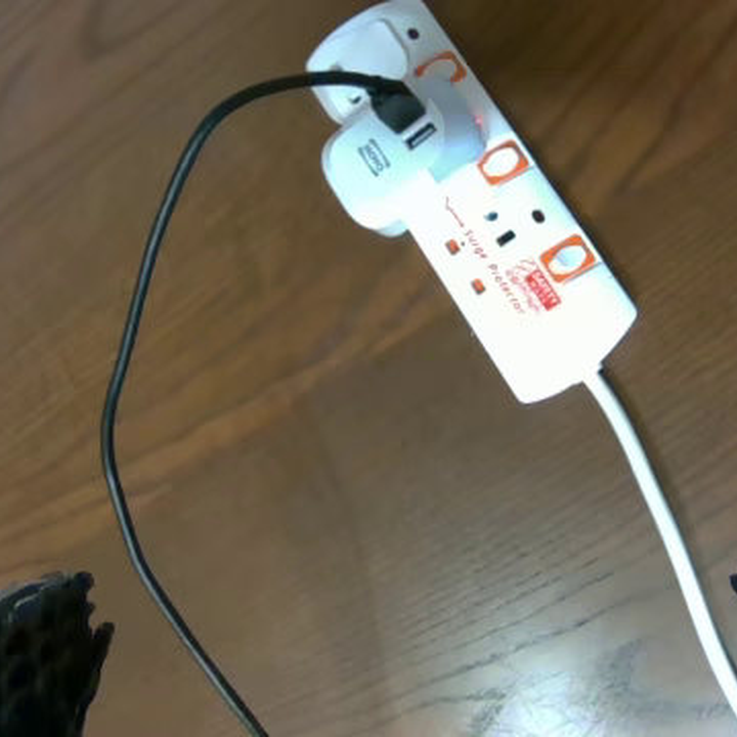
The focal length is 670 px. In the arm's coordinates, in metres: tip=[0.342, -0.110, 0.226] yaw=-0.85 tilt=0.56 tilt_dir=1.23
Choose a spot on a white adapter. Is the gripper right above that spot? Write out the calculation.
White adapter: at (439, 181)
Going straight down, the gripper lands at: (541, 463)
Gap right in the image ≈ -0.038 m
Gap up in the image ≈ 0.125 m
Image right, in the arm's axes = (cos(yaw), sin(yaw)) = (cos(-0.85), sin(-0.85)) = (0.660, -0.751)
Image up, in the arm's axes = (-sin(yaw), cos(yaw)) = (0.751, 0.660)
Move = gap right * image right + gap up * image up = -0.038 * (0.660, -0.751) + 0.125 * (0.751, 0.660) = (0.069, 0.111) m
New position = tip + move = (0.342, -0.110) + (0.069, 0.111) = (0.411, 0.001) m
Length of the move = sqrt(0.069^2 + 0.111^2) = 0.131 m
Lined up (within 0.02 m)? 0.131 >= 0.02, so no
